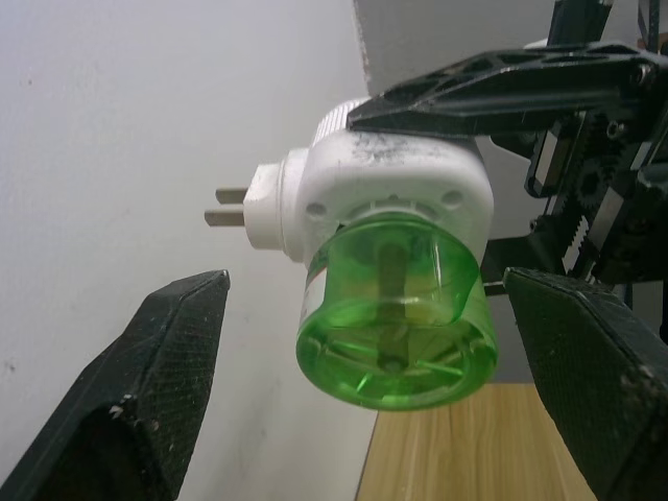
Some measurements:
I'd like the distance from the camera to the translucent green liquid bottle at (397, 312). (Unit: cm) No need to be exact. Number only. 8
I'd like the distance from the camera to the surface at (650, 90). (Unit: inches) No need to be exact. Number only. 4
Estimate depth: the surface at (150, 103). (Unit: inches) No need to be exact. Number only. 8
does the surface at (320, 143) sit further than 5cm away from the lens yes
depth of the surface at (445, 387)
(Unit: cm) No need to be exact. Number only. 9
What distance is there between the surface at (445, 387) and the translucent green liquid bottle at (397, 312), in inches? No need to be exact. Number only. 1
